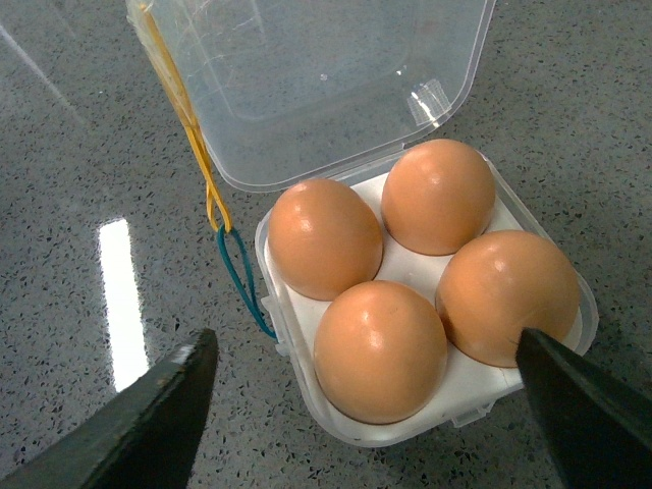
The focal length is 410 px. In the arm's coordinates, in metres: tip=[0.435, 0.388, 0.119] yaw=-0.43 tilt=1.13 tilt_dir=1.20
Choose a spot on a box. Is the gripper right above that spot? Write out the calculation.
Box: at (464, 392)
Going straight down, the gripper lands at: (361, 361)
Offset right in the picture ≈ 0.031 m
Offset up in the picture ≈ -0.002 m
Picture right, in the arm's axes = (cos(yaw), sin(yaw)) = (cos(-0.43), sin(-0.43)) = (0.909, -0.417)
Picture up, in the arm's axes = (-sin(yaw), cos(yaw)) = (0.417, 0.909)
Move = offset right × picture right + offset up × picture up = 0.031 × (0.909, -0.417) + (-0.002) × (0.417, 0.909) = (0.027, -0.015) m
Target = tip + move = (0.435, 0.388) + (0.027, -0.015) = (0.462, 0.373) m
Distance to move = √(0.027² + (-0.015)²) = 0.031 m
Lined up (within 0.02 m)? 0.031 ≥ 0.02, so no
